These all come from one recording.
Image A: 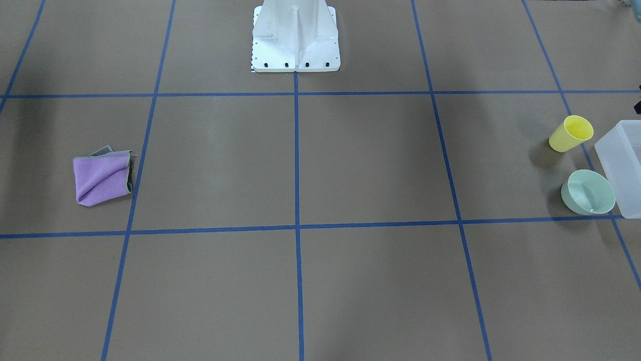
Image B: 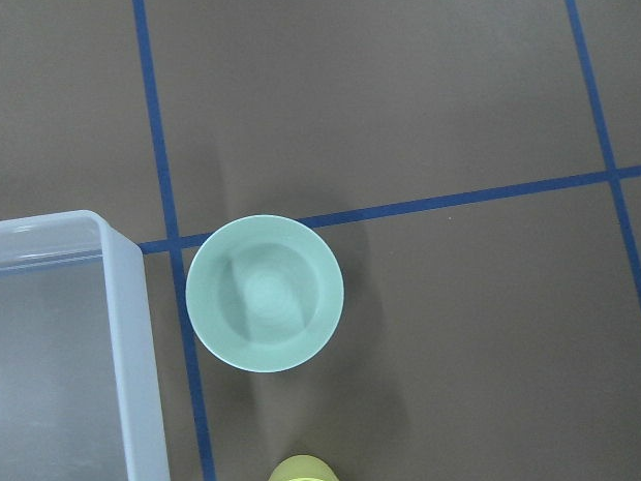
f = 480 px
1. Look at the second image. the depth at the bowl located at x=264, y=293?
Approximately 15.9 in
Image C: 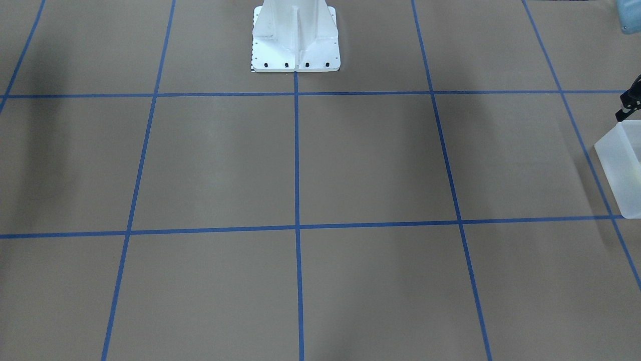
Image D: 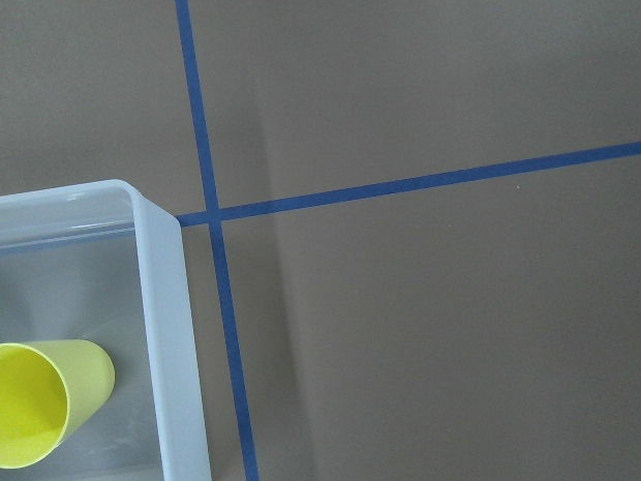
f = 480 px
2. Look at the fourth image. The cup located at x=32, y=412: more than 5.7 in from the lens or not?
Yes
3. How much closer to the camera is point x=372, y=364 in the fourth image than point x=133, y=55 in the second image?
2.8 in
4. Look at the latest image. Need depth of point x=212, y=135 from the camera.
Approximately 15.2 in
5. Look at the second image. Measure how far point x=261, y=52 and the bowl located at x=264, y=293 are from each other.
Approximately 8.6 in
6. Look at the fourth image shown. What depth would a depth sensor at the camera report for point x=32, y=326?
Approximately 15.0 in
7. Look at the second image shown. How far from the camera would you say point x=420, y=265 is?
Approximately 16.2 in
